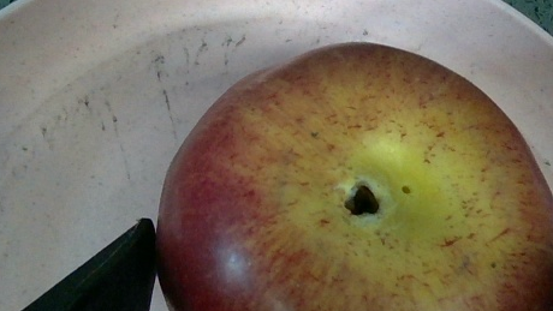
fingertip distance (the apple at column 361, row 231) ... 2.9 cm
